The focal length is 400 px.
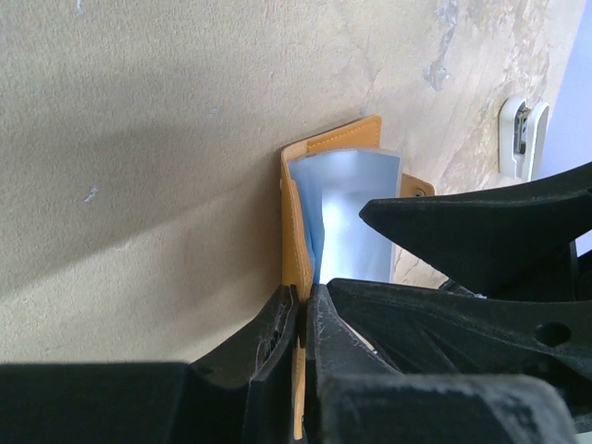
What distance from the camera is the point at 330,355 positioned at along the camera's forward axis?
80 mm

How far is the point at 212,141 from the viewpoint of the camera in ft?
0.550

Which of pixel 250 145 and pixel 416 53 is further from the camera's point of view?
pixel 416 53

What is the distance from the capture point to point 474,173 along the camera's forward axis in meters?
0.397

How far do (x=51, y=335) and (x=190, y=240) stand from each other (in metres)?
0.061

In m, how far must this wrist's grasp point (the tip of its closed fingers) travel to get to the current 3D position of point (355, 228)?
0.062

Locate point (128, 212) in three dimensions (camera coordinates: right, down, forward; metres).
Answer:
(-0.062, -0.004, 0.153)

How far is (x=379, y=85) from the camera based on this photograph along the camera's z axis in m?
0.232

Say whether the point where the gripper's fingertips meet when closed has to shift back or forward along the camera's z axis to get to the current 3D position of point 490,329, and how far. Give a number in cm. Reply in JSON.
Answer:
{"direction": "back", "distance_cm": 3.1}

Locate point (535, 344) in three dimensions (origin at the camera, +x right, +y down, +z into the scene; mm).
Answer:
(68, 35, 108)

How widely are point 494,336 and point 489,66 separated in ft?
0.956

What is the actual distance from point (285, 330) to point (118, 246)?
0.293 ft

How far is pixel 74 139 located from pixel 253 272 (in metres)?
0.111

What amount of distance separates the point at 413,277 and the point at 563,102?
389 millimetres

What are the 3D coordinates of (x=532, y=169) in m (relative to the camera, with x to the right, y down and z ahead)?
(0.263, -0.058, 0.422)

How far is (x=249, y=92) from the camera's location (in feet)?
0.561

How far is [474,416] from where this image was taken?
0.029m

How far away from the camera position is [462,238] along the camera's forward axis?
178mm

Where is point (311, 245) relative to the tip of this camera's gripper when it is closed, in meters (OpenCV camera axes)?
(0.003, -0.017, 0.010)

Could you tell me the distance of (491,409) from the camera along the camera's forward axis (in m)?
0.029

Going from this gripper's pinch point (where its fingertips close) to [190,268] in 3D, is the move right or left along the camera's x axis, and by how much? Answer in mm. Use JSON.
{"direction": "left", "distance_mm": 51}

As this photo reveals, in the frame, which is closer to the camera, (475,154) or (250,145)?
(250,145)

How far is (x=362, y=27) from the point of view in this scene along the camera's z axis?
0.204 meters

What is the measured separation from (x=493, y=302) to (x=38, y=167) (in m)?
0.149

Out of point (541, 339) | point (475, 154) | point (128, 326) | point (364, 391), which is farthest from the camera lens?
point (475, 154)

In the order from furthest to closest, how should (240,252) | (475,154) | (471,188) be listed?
(471,188) > (475,154) > (240,252)

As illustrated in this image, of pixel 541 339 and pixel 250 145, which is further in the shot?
pixel 250 145
